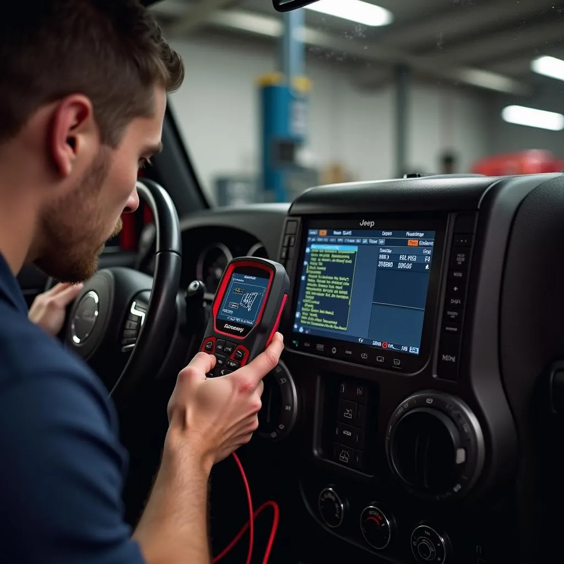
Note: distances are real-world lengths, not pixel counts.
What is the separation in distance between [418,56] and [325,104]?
2.60 meters

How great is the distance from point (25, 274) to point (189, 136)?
7.09 m

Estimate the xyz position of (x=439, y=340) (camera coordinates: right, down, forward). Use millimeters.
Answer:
(235, 88, 934)

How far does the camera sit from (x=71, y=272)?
87 cm

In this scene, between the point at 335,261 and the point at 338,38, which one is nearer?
the point at 335,261

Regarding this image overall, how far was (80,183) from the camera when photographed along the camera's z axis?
0.76 meters

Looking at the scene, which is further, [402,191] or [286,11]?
[286,11]

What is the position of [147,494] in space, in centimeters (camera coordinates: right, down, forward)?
(-32, 51, 150)

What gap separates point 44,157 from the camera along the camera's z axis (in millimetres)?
710

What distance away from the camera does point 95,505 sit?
56cm

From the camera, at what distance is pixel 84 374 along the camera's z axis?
1.99 feet

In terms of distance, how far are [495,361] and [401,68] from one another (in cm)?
893

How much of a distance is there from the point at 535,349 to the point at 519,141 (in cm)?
1144

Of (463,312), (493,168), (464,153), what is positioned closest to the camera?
(463,312)

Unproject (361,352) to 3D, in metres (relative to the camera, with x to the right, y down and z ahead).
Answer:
(0.13, 0.12, 1.06)

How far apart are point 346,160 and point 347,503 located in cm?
950

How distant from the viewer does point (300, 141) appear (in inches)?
218

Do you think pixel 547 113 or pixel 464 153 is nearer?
pixel 547 113

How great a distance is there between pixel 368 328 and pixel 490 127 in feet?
38.1

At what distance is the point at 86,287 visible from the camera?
1434 millimetres

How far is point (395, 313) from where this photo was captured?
3.33ft

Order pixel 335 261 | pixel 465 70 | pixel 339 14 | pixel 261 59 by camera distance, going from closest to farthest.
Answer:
1. pixel 335 261
2. pixel 339 14
3. pixel 465 70
4. pixel 261 59

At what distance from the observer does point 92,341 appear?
1.34 m
